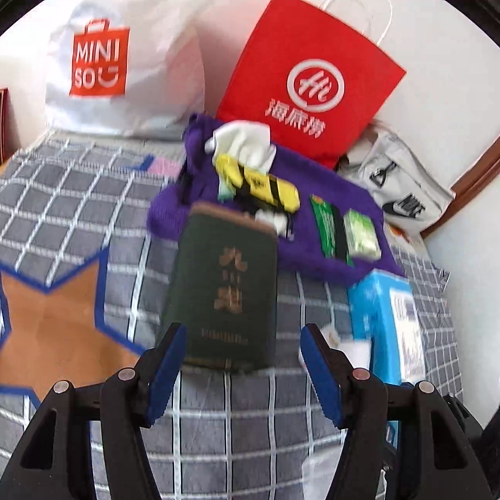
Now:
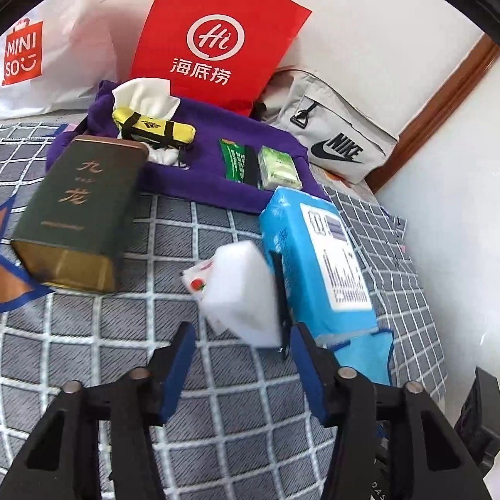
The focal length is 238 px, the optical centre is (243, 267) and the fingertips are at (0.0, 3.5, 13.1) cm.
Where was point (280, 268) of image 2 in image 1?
[372, 352]
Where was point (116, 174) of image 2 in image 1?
[261, 271]
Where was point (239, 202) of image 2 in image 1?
[337, 278]
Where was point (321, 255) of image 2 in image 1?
[400, 339]
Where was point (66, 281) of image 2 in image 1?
[196, 361]
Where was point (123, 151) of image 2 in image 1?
[258, 237]
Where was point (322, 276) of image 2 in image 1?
[399, 359]
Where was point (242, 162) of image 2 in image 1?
[332, 227]
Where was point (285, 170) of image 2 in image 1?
[369, 240]
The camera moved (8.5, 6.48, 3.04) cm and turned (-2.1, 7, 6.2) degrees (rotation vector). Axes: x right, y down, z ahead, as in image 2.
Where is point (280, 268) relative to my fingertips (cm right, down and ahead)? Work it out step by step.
Same point in image 1: (372, 352)
Lens distortion: too large to triangulate
Depth: about 19.6 cm
Right of the camera = (x - centre x) * depth / focal length = (280 - 243) * 19.6 / 238 = 3.0 cm
Down from the camera = (y - centre y) * depth / focal length = (268 - 267) * 19.6 / 238 = 0.1 cm
Offset = (right, down, depth) - fingertips = (3.0, 0.1, 19.6) - (0.0, 3.5, 13.1) = (3.0, -3.4, 6.5) cm
Would the fingertips close on that exact spot? no
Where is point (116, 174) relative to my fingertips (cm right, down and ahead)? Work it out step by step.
Same point in image 1: (261, 271)
Lens distortion: too large to triangulate
Depth: about 14.7 cm
Right of the camera: about -9.4 cm
Down from the camera: about -6.9 cm
Offset = (right, down, depth) - fingertips = (-9.4, -6.9, 14.7) - (0.0, 3.5, 13.1) = (-9.4, -10.4, 1.6) cm
Would the fingertips close on that exact spot? no
